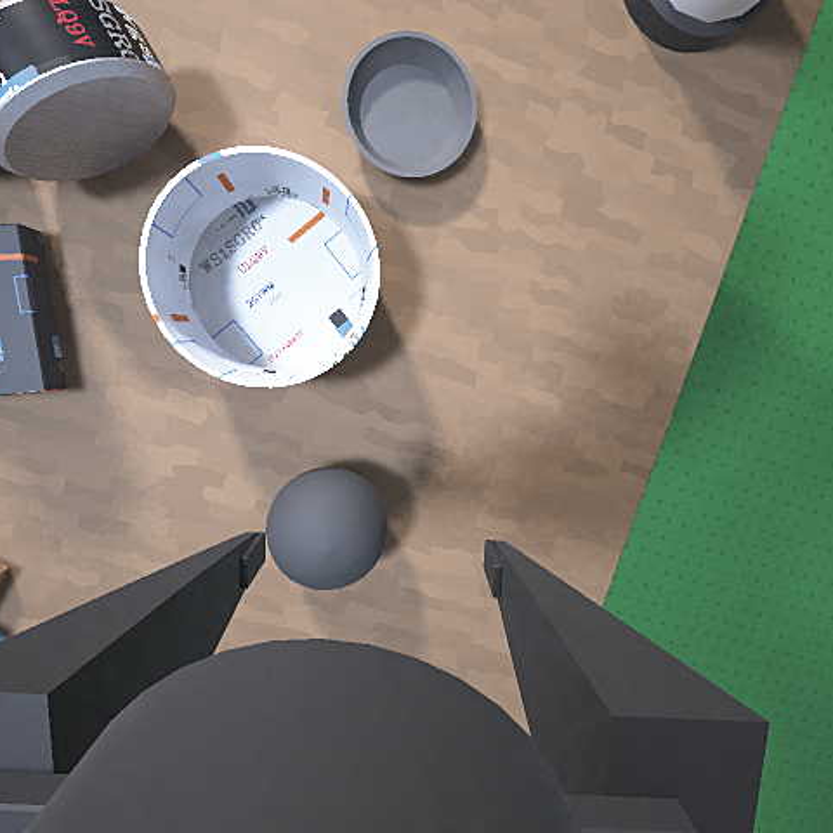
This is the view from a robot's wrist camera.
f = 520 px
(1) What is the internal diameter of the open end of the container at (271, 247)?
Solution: Roughly 10.2 cm.
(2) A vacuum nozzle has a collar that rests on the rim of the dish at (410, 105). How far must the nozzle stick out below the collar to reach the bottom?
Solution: Roughly 1.3 cm.
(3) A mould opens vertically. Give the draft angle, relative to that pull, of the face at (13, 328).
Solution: Roughly 90°.
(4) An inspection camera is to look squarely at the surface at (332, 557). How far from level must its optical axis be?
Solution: Roughly 81°.
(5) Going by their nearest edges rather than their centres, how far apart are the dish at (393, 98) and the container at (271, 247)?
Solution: Roughly 3.1 cm.
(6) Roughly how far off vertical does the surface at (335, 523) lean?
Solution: Roughly 66°.
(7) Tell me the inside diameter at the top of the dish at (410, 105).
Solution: Roughly 6.7 cm.
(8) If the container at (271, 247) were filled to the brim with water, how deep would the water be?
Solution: Roughly 5.9 cm.
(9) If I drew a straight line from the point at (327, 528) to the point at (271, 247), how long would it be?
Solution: Roughly 15.8 cm.
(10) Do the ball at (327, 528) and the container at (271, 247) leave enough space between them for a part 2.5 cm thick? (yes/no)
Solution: Yes.
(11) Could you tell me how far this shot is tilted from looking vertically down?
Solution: Roughly 12°.
